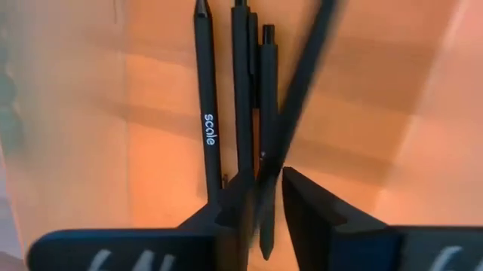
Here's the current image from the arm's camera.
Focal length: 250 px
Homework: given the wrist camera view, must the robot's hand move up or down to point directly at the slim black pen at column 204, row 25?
up
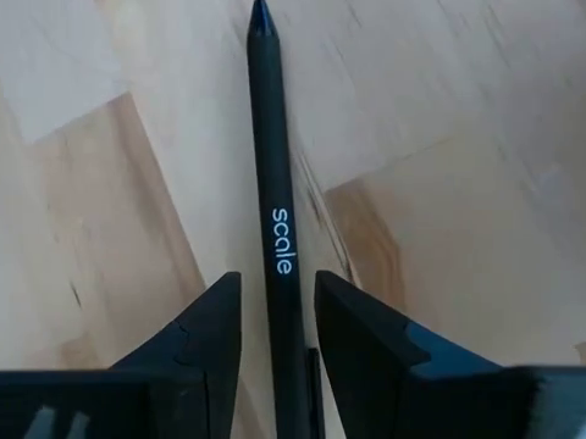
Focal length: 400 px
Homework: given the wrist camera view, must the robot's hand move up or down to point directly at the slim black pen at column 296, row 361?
down
